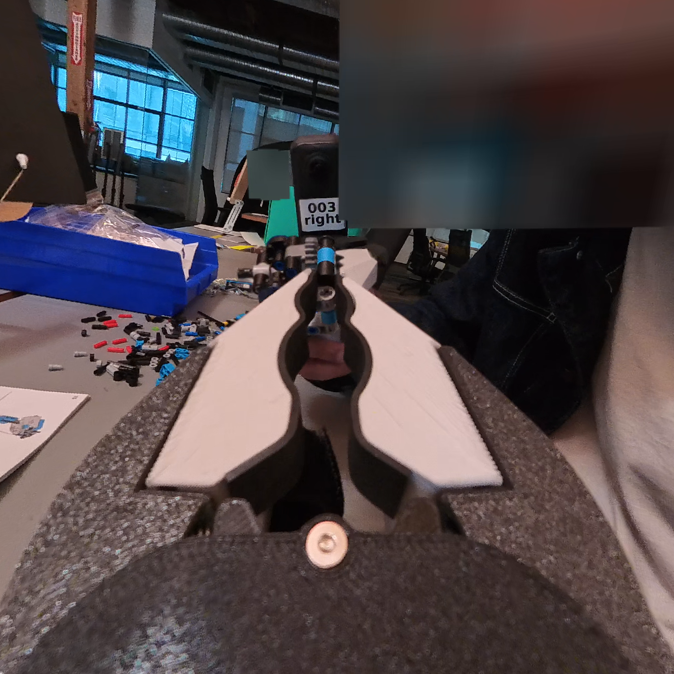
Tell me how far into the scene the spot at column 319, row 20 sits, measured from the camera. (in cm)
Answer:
390.7 cm
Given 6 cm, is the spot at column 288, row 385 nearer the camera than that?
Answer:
No
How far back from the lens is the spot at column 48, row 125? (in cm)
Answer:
42.6 cm
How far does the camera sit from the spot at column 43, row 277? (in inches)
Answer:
19.2 in
